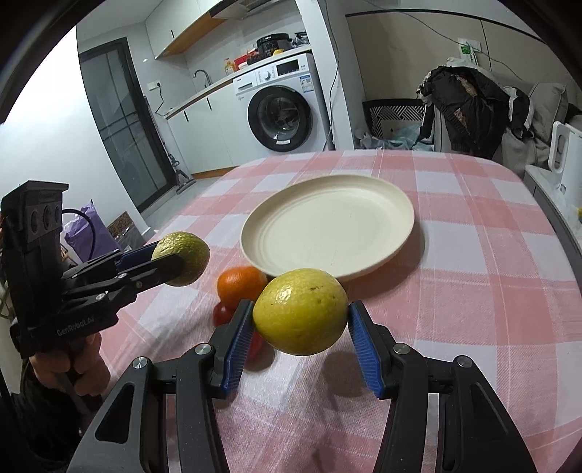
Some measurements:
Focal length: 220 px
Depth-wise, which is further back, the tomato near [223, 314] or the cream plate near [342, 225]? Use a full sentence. Looking at the tomato near [223, 314] and the cream plate near [342, 225], the one further back is the cream plate.
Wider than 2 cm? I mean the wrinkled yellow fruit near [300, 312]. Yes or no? yes
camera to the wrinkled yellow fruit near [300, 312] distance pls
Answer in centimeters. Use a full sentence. Looking through the camera, the wrinkled yellow fruit near [300, 312] is about 9.8 cm away.
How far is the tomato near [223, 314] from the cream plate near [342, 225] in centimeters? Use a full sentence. The vector from the tomato near [223, 314] to the cream plate near [342, 225] has a length of 16.0 cm.
